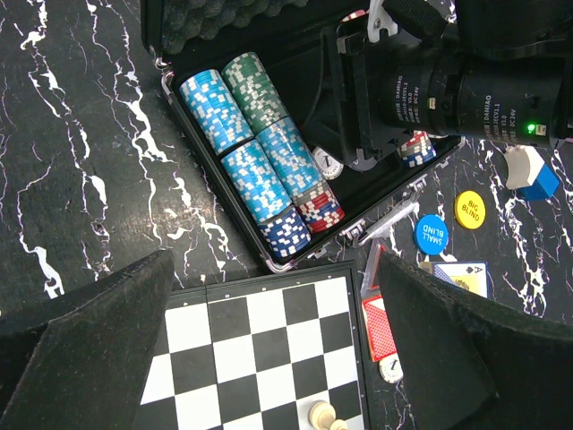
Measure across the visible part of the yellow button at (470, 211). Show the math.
Actual size: about 5.1 cm
Endpoints: (470, 190), (470, 228)
Size in pixels = 228 - 190 = 38 px
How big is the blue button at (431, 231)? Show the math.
Actual size: about 5.1 cm
Endpoints: (431, 214), (431, 255)
Size in pixels = 255 - 214 = 41 px
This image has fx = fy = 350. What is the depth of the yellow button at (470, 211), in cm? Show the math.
Distance from the camera = focal length * actual size / size in pixels = 350 * 5.1 / 38 = 47.0 cm
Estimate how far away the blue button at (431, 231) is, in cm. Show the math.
Distance from the camera = focal length * actual size / size in pixels = 350 * 5.1 / 41 = 43.5 cm
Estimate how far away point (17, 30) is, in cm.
29.5
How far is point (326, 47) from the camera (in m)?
0.237
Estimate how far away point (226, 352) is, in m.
0.312
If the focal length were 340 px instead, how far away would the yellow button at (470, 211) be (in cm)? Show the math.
Distance from the camera = focal length * actual size / size in pixels = 340 * 5.1 / 38 = 45.6 cm
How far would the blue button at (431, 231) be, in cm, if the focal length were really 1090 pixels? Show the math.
Distance from the camera = focal length * actual size / size in pixels = 1090 * 5.1 / 41 = 135.6 cm
